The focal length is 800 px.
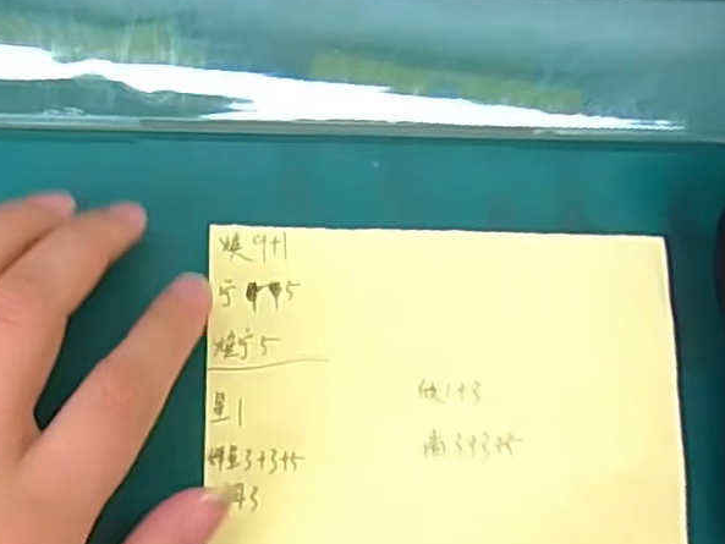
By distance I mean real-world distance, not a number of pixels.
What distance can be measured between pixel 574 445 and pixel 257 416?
10.1 cm

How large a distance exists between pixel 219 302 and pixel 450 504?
0.094 metres

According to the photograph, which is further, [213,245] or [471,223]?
[471,223]

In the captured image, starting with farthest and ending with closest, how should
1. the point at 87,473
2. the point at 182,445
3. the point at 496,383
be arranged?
the point at 496,383
the point at 182,445
the point at 87,473

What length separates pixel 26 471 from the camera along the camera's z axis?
7.22 inches

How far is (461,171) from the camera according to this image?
0.277 meters

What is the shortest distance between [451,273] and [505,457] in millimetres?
59

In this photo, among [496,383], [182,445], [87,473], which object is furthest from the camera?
[496,383]

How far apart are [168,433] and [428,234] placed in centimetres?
10.5

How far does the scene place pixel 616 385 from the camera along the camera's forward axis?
28.3cm

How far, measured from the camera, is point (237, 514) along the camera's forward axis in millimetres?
249

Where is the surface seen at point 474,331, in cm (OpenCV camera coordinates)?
(3.3, 1.8, 27.3)

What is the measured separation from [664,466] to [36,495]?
0.644 feet

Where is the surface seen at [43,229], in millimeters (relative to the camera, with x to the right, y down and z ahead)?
(-87, -11, 205)

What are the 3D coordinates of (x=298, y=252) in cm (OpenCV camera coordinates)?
(-2.2, -0.7, 25.8)

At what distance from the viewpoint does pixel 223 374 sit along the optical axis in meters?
0.251

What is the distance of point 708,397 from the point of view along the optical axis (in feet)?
0.936

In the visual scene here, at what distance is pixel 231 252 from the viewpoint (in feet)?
0.831

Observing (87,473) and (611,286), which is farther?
(611,286)

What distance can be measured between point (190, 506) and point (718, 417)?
0.169 m

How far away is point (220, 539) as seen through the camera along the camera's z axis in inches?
9.71

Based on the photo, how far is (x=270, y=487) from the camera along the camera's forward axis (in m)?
0.252

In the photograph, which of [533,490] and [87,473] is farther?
[533,490]
